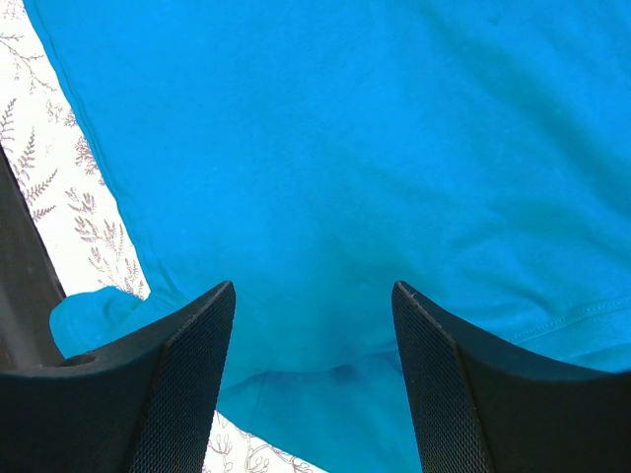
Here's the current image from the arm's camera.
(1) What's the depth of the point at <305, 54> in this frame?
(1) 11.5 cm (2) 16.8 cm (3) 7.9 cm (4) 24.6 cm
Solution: 4
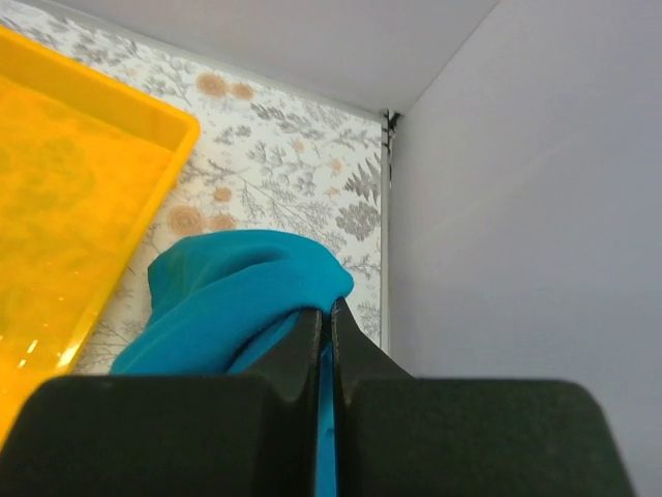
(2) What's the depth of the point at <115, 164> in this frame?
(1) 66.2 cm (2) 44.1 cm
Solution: 2
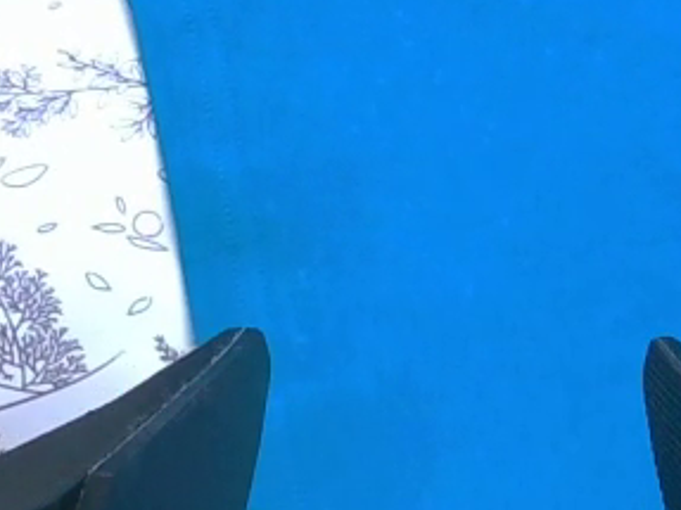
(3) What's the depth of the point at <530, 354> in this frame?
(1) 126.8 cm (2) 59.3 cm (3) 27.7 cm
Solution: 3
